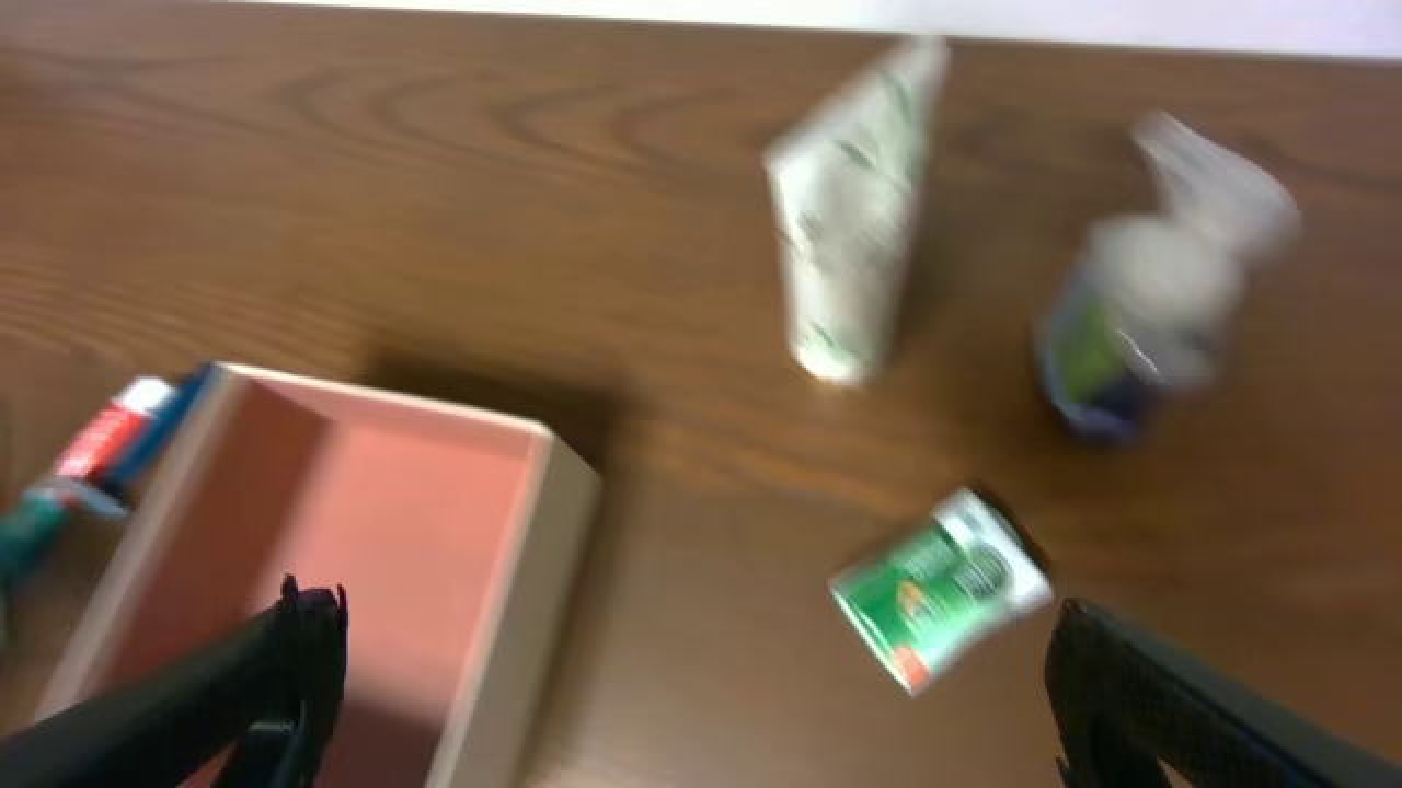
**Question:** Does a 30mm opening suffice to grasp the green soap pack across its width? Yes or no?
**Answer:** No.

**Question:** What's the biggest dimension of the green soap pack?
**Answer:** 88mm.

